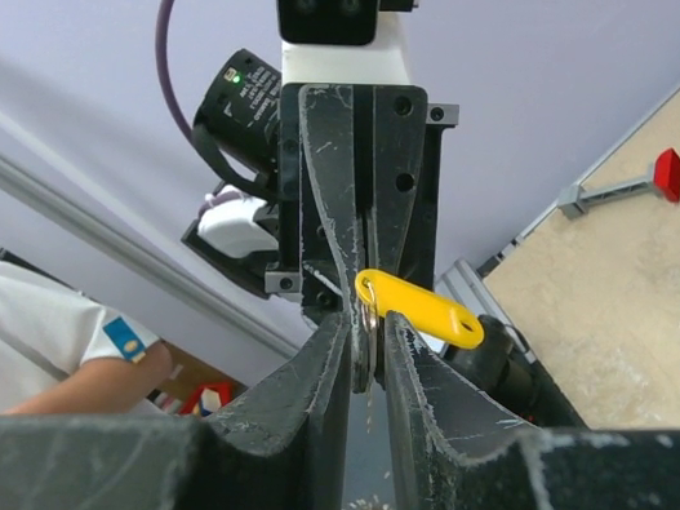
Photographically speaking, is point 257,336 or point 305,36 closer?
point 305,36

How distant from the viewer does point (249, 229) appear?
0.489 m

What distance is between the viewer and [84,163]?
79.6 cm

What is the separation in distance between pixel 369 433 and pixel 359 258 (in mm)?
664

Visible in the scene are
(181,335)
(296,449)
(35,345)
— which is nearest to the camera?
(296,449)

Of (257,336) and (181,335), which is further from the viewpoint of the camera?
(181,335)

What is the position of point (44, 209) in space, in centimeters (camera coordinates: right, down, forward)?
(-37.6, -5.7, 73.2)

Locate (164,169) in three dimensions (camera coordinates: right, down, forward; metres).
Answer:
(-0.249, -0.121, 0.812)

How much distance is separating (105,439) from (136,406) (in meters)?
0.868

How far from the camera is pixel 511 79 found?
0.768 meters

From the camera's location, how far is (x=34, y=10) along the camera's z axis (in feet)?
2.305

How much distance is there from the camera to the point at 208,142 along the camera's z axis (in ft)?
1.068

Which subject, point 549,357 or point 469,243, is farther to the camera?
point 469,243

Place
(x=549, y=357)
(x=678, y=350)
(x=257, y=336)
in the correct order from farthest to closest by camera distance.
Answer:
1. (x=257, y=336)
2. (x=549, y=357)
3. (x=678, y=350)

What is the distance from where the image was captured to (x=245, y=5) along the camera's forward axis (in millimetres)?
715

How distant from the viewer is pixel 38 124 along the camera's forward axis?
0.767m

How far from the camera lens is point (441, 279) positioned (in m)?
0.916

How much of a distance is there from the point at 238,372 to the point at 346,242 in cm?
101.7

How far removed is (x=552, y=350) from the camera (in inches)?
26.30

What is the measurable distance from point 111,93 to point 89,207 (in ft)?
0.539

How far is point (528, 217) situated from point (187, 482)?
901mm

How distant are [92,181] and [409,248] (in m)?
0.690

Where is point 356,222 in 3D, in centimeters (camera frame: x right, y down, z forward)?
(0.7, -1.2, 21.1)
